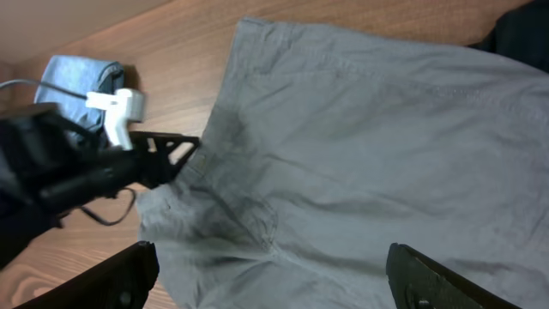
For alignment with the black garment at pixel (x=517, y=39), how should the TCP move across and up or down in its own frame? Correction is 26.2 cm right and 5.9 cm up.
Estimate how much forward motion is left before the fingertips come level with the black garment at pixel (x=517, y=39). Approx. 25.1 cm.
